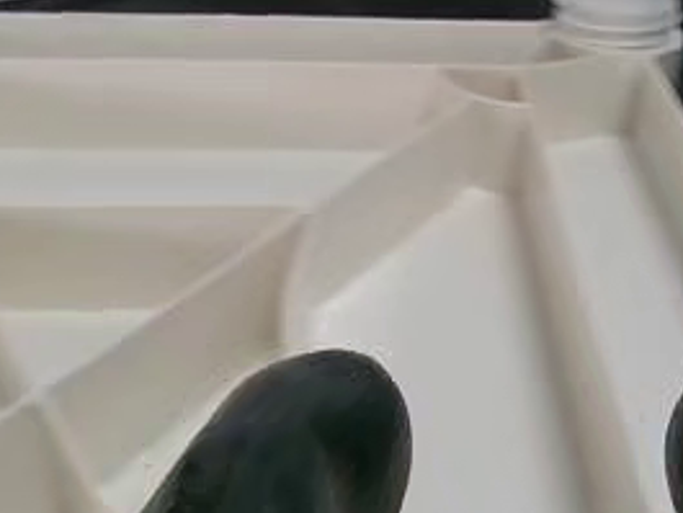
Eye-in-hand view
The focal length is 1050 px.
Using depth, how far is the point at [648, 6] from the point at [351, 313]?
Approximately 17.7 centimetres.

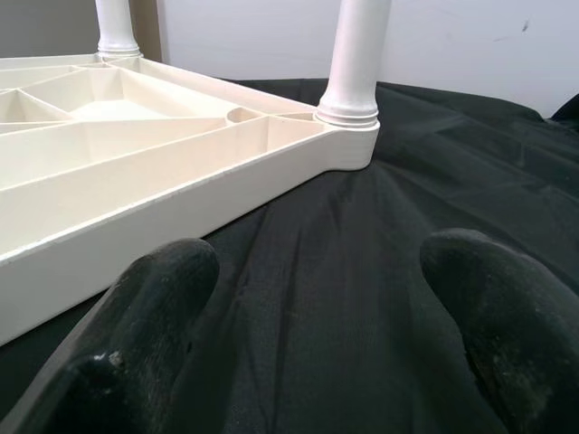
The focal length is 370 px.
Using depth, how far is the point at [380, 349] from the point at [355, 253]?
Approximately 5.4 centimetres.

